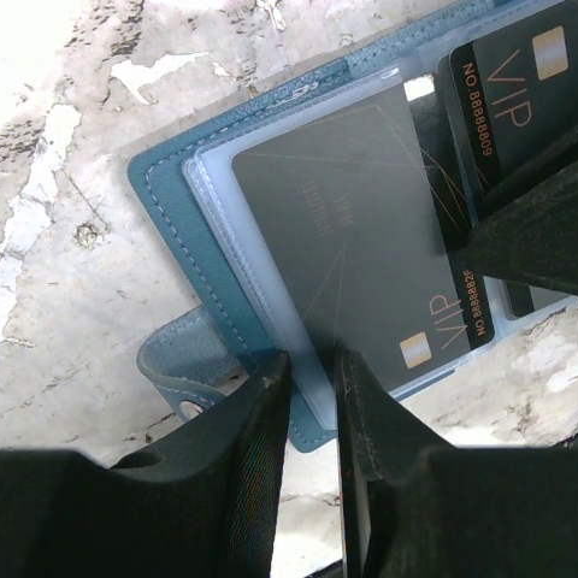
width of the black VIP card at <349, 183> in scene (millimetres) = 54
the black VIP card at <349, 183> depth from viewpoint (millimetres) = 131
